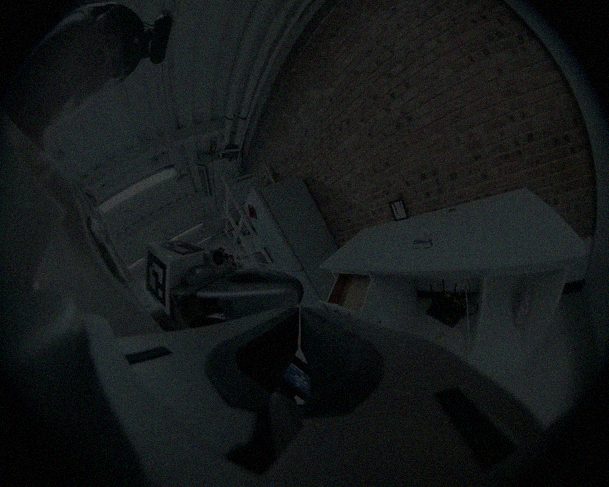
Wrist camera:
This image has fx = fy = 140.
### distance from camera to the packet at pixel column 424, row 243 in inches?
20.2 inches

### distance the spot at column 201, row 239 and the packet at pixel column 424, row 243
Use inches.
218.9 inches

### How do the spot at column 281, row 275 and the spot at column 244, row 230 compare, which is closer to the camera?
the spot at column 281, row 275

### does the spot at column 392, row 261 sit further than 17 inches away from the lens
yes

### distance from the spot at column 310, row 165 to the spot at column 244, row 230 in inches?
56.6 inches

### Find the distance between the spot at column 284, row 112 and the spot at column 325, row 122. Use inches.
23.1 inches

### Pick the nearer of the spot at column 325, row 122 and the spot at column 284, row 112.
the spot at column 325, row 122

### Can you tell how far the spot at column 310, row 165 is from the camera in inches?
54.6 inches

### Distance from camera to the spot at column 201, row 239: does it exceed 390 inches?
no

